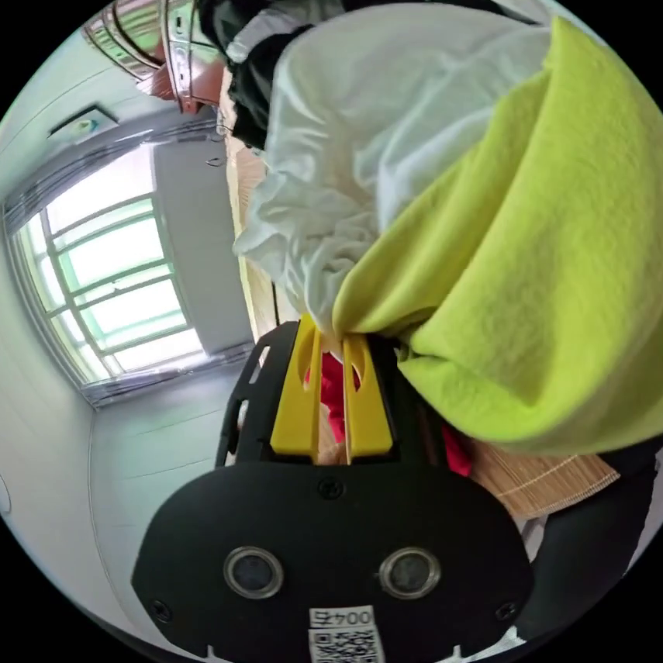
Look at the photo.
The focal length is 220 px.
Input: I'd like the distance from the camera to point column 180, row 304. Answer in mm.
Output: 2152 mm from the camera.
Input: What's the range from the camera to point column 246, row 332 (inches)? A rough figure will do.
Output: It's roughly 109 in from the lens.
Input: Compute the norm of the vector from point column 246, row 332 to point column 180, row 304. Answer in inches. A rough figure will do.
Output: Looks like 36 in.
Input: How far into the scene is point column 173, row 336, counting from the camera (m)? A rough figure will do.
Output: It's about 2.39 m away.
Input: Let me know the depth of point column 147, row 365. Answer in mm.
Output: I'd say 2386 mm.
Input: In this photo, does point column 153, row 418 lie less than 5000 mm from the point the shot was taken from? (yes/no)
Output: Yes.
